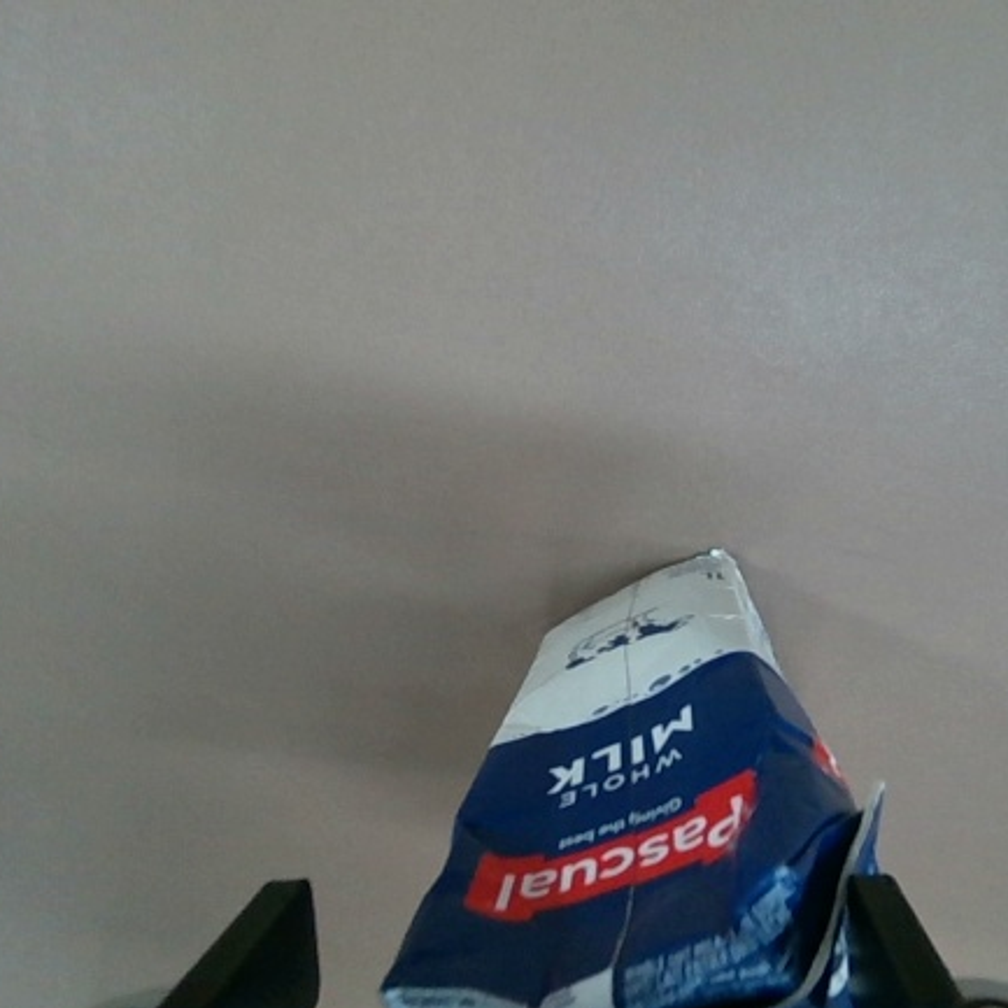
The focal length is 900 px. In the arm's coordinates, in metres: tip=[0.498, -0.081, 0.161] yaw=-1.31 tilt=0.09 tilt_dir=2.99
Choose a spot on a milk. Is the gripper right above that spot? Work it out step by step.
Milk: at (636, 792)
Where the gripper would land: (581, 890)
Error right in the image ~ 0.009 m
Error up in the image ~ 0.012 m
Image right, in the arm's axes = (cos(yaw), sin(yaw)) = (cos(-1.31), sin(-1.31)) = (0.258, -0.966)
Image up, in the arm's axes = (-sin(yaw), cos(yaw)) = (0.966, 0.258)
Move = error right * image right + error up * image up = 0.009 * (0.258, -0.966) + 0.012 * (0.966, 0.258) = (0.014, -0.006) m
Goal = tip + move = (0.498, -0.081) + (0.014, -0.006) = (0.512, -0.087) m
Distance to move = sqrt(0.014**2 + (-0.006)**2) = 0.015 m
Lined up (within 0.02 m)? 0.015 < 0.02, so yes
